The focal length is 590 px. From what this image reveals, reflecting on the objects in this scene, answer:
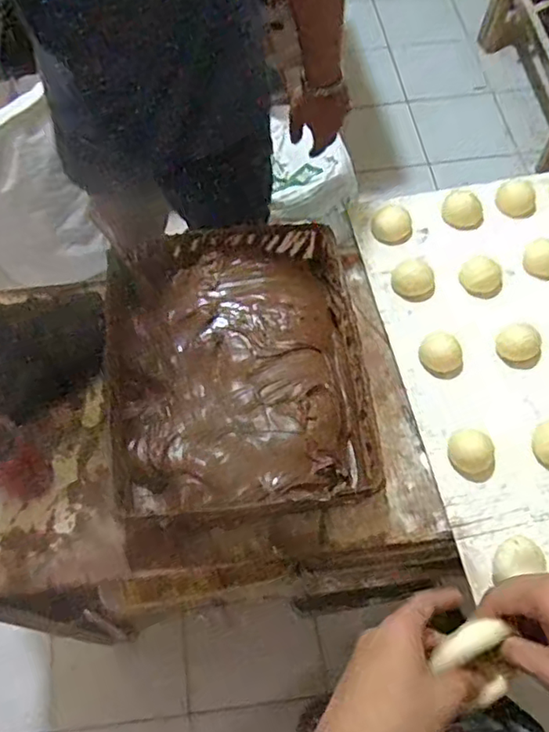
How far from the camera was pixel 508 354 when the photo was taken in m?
0.732

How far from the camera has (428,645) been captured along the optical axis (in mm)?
423

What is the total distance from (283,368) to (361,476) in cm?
15.2

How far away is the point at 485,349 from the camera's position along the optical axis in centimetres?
74.5

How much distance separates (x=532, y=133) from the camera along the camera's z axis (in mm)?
2182

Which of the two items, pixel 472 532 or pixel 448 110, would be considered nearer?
pixel 472 532

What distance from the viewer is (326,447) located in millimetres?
664

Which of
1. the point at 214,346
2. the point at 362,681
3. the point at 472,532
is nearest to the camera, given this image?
the point at 362,681

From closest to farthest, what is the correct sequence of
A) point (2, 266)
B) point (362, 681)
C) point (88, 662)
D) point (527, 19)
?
point (362, 681) → point (88, 662) → point (2, 266) → point (527, 19)

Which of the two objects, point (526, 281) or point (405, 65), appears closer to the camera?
point (526, 281)

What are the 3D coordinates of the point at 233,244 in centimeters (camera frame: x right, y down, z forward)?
(-5.3, -15.4, 77.9)

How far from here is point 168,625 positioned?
1321mm

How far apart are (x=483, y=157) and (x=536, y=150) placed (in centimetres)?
17.1

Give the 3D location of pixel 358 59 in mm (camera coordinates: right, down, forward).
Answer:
(326, -1192, 2463)

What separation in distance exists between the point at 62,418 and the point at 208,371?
0.605ft

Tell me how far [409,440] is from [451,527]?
0.360 ft

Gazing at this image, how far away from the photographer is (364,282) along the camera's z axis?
0.805m

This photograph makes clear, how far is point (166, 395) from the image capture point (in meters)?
0.696

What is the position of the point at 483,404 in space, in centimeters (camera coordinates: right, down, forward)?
(24.7, 4.8, 71.2)

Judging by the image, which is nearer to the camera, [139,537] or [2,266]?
[139,537]

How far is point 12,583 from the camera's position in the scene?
2.027 ft

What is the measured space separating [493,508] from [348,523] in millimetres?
160

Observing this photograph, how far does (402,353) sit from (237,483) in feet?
0.889
